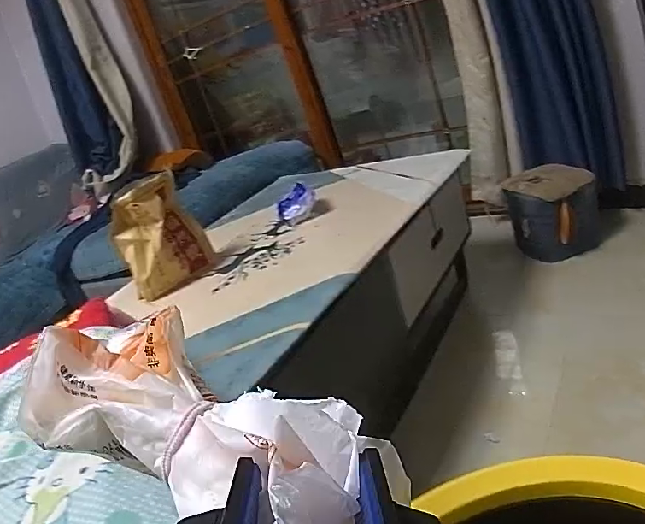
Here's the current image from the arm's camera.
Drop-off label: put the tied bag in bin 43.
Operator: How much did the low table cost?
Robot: I can't tell the table's price from a photo.
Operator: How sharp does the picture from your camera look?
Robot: Somewhat soft and slightly blurry
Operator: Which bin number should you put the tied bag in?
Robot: Bin 43
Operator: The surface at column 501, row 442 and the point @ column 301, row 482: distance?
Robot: Close to 1.0m.
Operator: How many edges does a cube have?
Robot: A cube has twelve edges.
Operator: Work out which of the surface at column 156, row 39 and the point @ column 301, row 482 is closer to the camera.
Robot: The point @ column 301, row 482 is the nearer one.
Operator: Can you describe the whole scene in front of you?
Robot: I'm looking into a room with a long low table, a blue sofa, and large wood-framed windows with curtains. My gripper is at a white plastic bag tied with a pinkish band, and part of a yellow-rimmed opening shows at the lower right. A tan paper bag and a small blue and white crumpled item sit on the table.
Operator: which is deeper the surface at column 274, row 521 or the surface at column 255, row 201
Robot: The surface at column 255, row 201, I'd say.
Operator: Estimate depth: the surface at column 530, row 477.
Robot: Somewhere near 0.3m.
